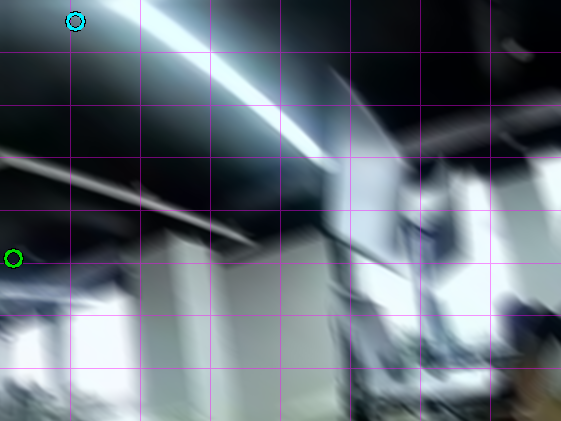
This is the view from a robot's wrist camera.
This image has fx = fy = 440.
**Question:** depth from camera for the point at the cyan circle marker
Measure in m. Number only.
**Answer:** 2.00

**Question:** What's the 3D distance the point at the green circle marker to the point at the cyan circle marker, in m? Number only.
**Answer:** 3.21

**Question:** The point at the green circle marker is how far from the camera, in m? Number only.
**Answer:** 4.12

